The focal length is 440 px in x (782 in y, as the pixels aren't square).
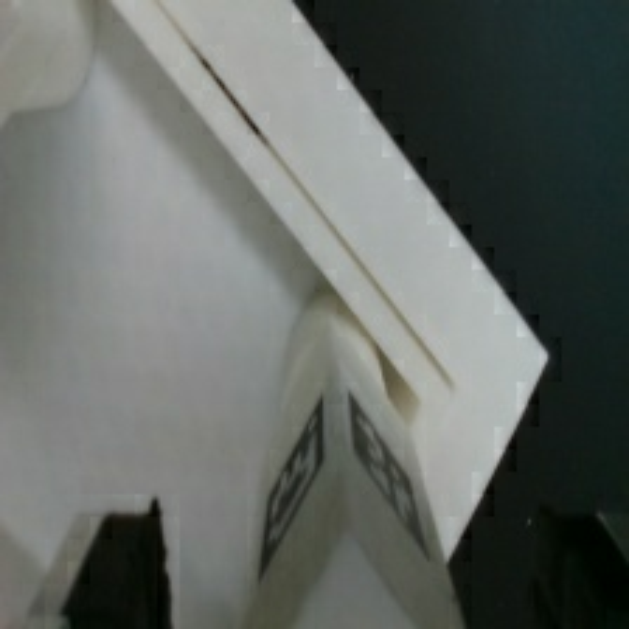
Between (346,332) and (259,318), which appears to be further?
(259,318)

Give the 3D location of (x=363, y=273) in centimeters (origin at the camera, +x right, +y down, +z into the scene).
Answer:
(1.3, -0.6, 13.4)

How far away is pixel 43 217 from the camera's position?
0.497ft

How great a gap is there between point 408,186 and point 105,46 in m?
0.101

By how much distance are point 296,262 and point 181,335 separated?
0.045m

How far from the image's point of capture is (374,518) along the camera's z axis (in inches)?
3.06

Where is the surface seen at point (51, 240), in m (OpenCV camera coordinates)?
(-0.092, -0.013, 0.153)

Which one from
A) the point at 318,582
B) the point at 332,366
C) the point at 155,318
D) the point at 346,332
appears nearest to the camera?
the point at 318,582

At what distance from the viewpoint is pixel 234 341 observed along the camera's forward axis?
6.51 inches

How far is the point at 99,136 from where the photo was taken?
149mm

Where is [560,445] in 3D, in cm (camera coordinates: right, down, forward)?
(9.4, 3.0, 17.4)

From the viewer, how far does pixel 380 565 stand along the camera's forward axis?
0.070m

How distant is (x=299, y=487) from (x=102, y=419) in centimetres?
10.6

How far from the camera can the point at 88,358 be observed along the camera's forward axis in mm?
161

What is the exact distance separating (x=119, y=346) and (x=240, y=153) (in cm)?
6.8

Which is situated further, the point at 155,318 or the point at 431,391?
the point at 155,318

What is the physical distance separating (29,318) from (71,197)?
0.030m

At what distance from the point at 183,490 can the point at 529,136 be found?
147 mm

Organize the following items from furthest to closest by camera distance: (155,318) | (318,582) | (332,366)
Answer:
1. (155,318)
2. (332,366)
3. (318,582)

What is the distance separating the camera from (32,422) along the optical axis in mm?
163

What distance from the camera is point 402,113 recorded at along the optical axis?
15.4cm

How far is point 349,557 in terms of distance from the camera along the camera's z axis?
67mm

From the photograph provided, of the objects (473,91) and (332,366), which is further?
(473,91)
